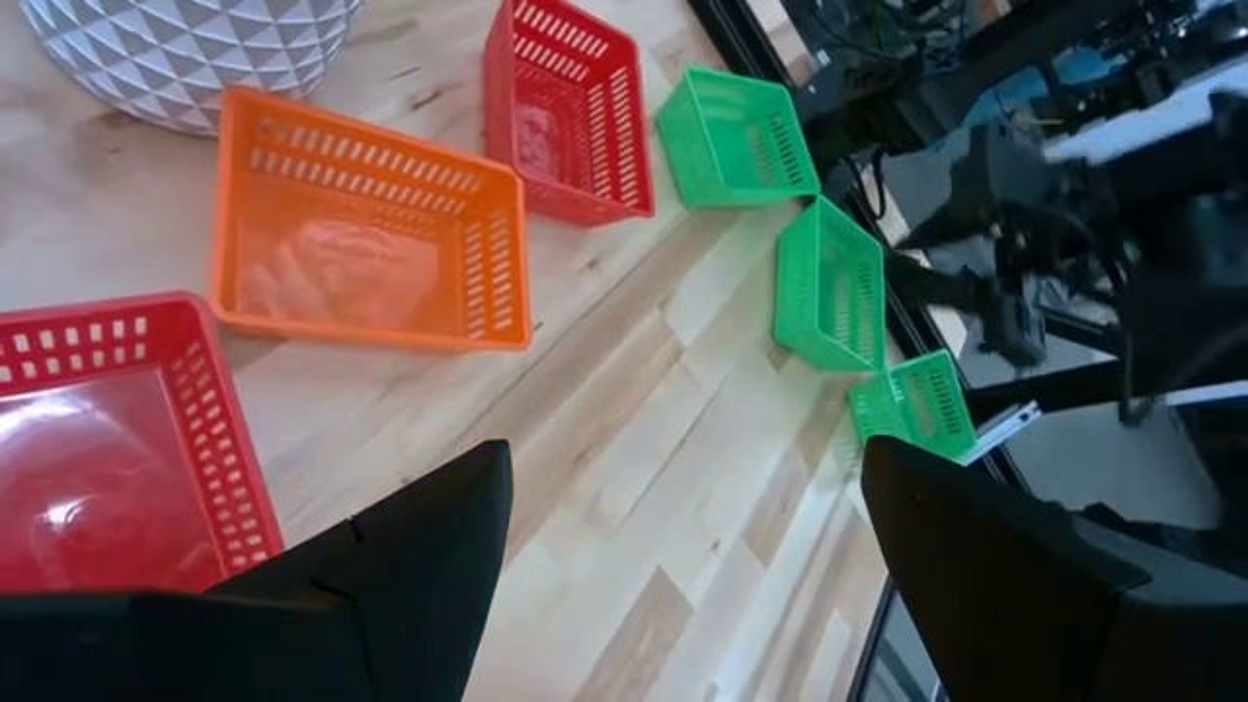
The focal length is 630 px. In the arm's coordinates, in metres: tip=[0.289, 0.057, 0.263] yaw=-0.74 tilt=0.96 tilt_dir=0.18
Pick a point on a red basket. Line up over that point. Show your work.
Red basket: pixel (137, 509)
Going straight down, the gripper lands at: (284, 551)
Error right in the image ~ -0.062 m
Error up in the image ~ 0.014 m
Image right, in the arm's axes = (cos(yaw), sin(yaw)) = (cos(-0.74), sin(-0.74)) = (0.738, -0.674)
Image up, in the arm's axes = (-sin(yaw), cos(yaw)) = (0.674, 0.738)
Move = error right * image right + error up * image up = -0.062 * (0.738, -0.674) + 0.014 * (0.674, 0.738) = (-0.036, 0.052) m
Goal = tip + move = (0.289, 0.057) + (-0.036, 0.052) = (0.253, 0.109) m
Distance to move = sqrt((-0.036)**2 + 0.052**2) = 0.063 m
Lined up already (within 0.02 m)? 0.063 >= 0.02, so no
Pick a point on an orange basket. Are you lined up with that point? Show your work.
Orange basket: pixel (371, 252)
Going straight down, the gripper lands at: (284, 551)
Error right in the image ~ 0.015 m
Error up in the image ~ 0.168 m
Image right, in the arm's axes = (cos(yaw), sin(yaw)) = (cos(-0.74), sin(-0.74)) = (0.738, -0.674)
Image up, in the arm's axes = (-sin(yaw), cos(yaw)) = (0.674, 0.738)
Move = error right * image right + error up * image up = 0.015 * (0.738, -0.674) + 0.168 * (0.674, 0.738) = (0.124, 0.114) m
Goal = tip + move = (0.289, 0.057) + (0.124, 0.114) = (0.413, 0.171) m
Distance to move = sqrt(0.124**2 + 0.114**2) = 0.168 m
Lined up (within 0.02 m)? 0.168 >= 0.02, so no
